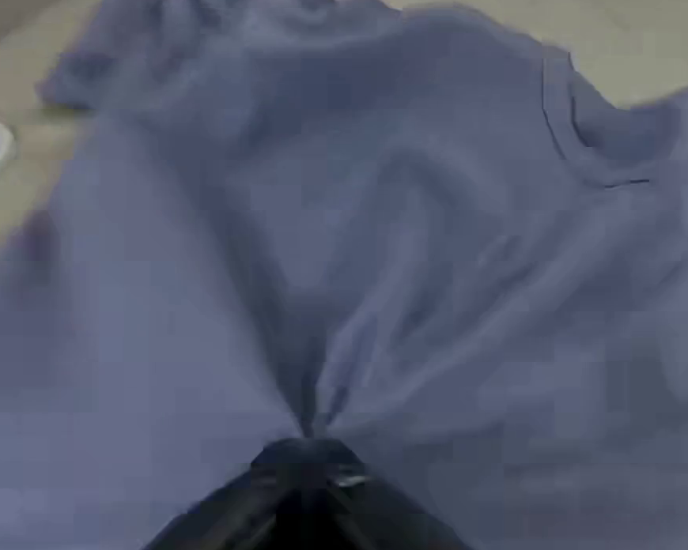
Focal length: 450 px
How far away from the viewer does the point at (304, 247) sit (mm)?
169 millimetres

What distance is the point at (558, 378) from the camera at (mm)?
148 millimetres

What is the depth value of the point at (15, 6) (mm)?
248 millimetres

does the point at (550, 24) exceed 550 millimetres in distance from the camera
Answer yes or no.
no

